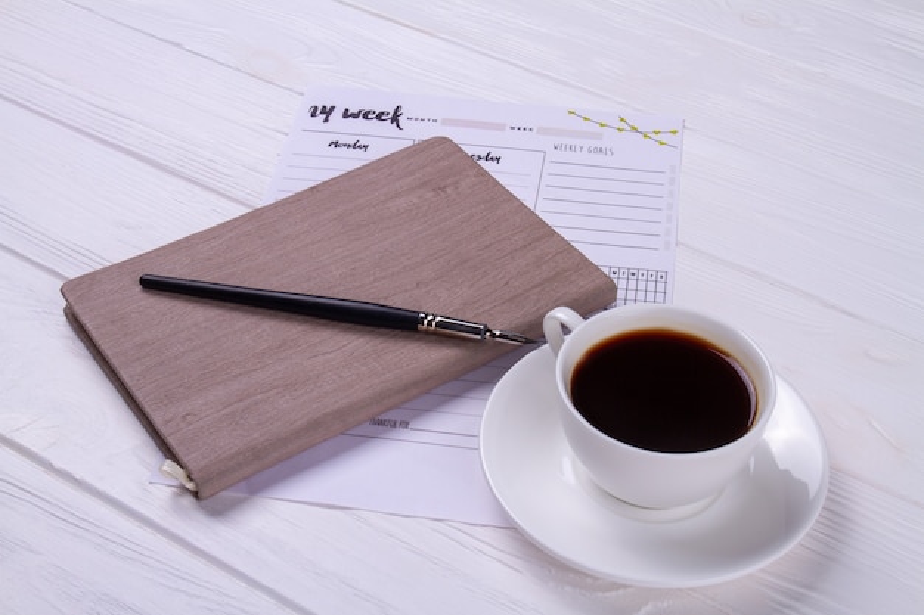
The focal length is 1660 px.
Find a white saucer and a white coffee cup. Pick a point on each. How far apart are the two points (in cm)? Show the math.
White saucer: pixel (632, 530), depth ≈ 60.4 cm
White coffee cup: pixel (635, 460), depth ≈ 57.8 cm
Difference in the image plane ≈ 2.8 cm
Depth difference = 60.4 − 57.8 = 2.6 cm
Total distance = √(difference in the image plane² + depth difference²) = √(2.8² + 2.6²) = 3.8 cm
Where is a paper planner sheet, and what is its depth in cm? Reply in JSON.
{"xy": [560, 186], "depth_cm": 78.3}
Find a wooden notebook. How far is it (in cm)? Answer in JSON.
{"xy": [306, 360], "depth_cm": 66.3}
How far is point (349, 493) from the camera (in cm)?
63.8
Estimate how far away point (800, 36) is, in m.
0.90
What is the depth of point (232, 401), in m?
0.65
